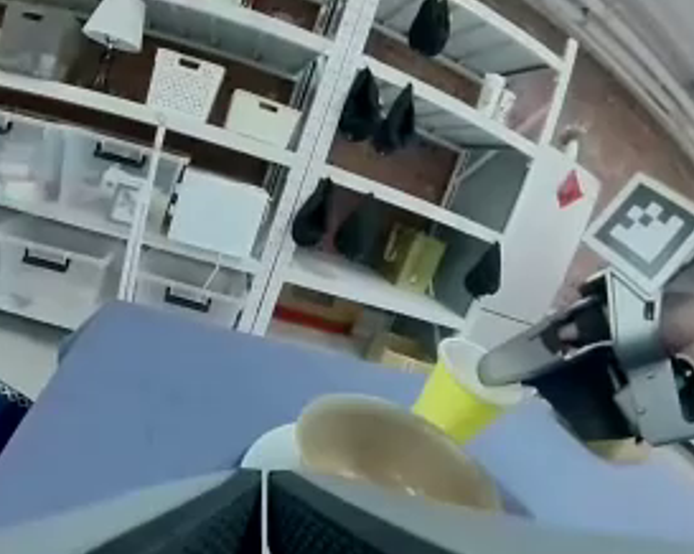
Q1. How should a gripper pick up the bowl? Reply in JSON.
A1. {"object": "bowl", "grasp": "pinch the rim", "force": "gentle", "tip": "keep it level while lifting"}

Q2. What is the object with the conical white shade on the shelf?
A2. It is a small table lamp.

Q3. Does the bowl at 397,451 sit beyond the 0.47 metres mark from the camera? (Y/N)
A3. N

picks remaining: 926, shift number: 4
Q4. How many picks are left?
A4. There are 926 picks left.

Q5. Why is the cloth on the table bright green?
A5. It isn't green; it's blue.

